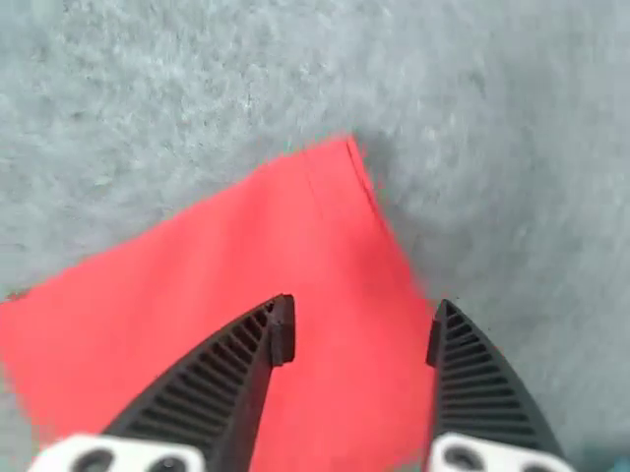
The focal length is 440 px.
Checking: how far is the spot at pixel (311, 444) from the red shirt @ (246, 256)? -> 88 millimetres
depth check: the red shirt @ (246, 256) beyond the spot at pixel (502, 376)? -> Yes
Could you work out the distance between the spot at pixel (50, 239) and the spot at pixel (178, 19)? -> 113 millimetres
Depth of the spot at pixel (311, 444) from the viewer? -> 195 millimetres
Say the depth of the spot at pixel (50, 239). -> 195 millimetres
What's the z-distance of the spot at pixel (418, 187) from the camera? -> 216 millimetres
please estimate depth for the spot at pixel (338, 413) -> 196 millimetres
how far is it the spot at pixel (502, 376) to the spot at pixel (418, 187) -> 131 millimetres
